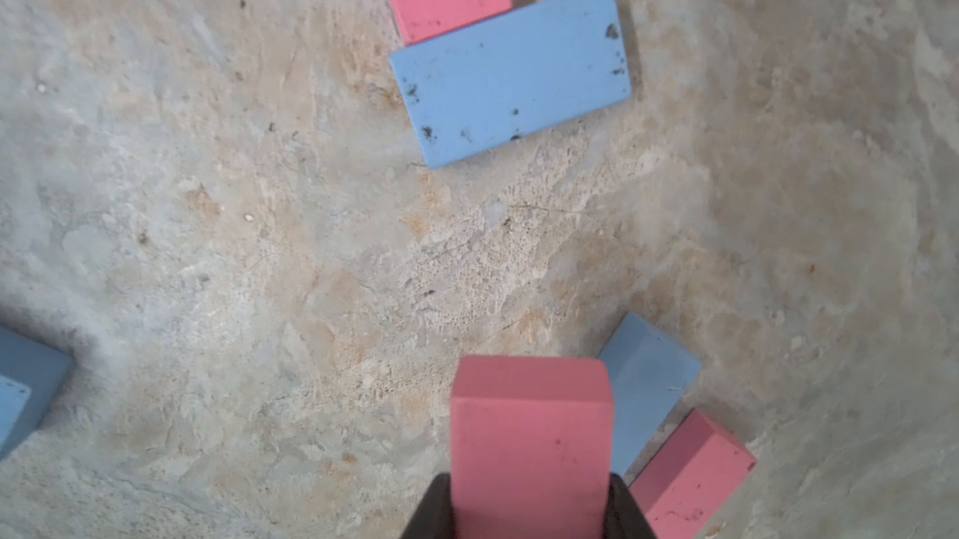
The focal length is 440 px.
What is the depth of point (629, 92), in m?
0.126
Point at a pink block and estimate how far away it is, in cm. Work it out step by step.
Location: (694, 471)
Endpoints: (654, 455), (717, 510)
Apparent span = √((717 - 654)² + (510 - 455)²) = 84 px
Actual span ≈ 3.3 cm
Depth = focal length · actual span / apparent span = 440 · 3.3 / 84 = 17.3 cm
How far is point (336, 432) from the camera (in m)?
0.155
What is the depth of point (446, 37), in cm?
11.2
